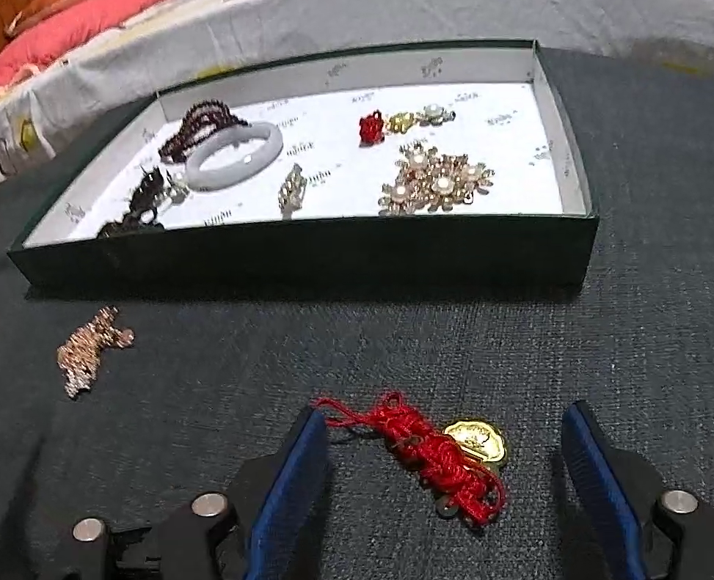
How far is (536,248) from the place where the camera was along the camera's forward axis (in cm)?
14.8

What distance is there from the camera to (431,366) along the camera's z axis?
0.151 m

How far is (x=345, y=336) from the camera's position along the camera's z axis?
16.8 centimetres

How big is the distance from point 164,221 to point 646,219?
26.1 centimetres

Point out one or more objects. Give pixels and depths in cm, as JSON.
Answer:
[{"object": "gold pendant", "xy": [479, 441], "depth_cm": 12.2}]

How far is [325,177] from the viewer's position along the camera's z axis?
243 millimetres

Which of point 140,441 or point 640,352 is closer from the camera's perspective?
point 640,352

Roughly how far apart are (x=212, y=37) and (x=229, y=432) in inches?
21.91

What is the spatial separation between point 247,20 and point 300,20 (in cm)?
7.9

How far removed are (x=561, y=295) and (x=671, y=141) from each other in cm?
16.6

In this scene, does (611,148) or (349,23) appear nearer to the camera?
(611,148)

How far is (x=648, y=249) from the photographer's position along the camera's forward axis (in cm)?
16.4

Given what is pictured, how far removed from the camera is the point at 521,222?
14.1cm

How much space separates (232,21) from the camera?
499mm

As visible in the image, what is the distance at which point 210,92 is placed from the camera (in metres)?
0.349

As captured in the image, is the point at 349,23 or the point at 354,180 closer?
the point at 354,180

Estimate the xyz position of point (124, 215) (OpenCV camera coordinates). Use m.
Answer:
(-0.150, -0.047, 0.257)

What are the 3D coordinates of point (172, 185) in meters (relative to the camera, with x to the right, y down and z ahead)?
(-0.122, -0.067, 0.269)
